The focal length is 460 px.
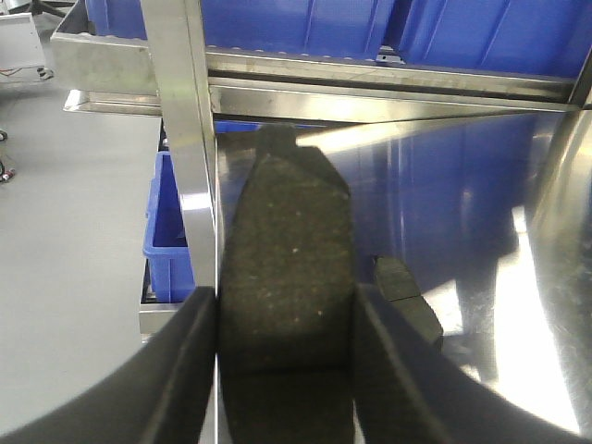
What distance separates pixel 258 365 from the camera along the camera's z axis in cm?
10.7

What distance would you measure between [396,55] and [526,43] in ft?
0.649

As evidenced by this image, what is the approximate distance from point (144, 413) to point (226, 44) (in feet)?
2.283

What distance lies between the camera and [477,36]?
2.306ft

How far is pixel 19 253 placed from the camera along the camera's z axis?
4.889ft

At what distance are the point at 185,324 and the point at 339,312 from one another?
3.5 centimetres

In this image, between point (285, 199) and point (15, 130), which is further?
point (15, 130)

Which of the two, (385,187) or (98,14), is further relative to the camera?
(98,14)

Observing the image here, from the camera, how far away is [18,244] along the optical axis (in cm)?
152.4

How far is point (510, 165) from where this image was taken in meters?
0.580

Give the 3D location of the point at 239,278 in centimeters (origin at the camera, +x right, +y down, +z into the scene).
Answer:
(-1.0, 1.7, 10.5)

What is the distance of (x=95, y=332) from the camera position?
1273mm

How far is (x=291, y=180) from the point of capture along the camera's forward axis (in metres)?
0.114

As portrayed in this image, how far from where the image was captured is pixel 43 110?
2.202 metres

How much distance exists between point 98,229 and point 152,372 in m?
1.625

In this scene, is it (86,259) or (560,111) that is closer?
(560,111)

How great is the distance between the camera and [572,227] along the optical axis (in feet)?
1.597

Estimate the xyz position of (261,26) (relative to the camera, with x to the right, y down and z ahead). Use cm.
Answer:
(-3.5, -26.6, 68.9)

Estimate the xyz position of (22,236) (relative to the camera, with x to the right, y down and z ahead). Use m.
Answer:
(-0.878, 0.107, 1.552)

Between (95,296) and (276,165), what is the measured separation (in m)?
1.399

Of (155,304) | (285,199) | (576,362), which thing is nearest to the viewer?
(285,199)

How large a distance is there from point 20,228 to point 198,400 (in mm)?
1730

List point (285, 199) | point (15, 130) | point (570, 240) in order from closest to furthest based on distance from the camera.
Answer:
point (285, 199), point (570, 240), point (15, 130)
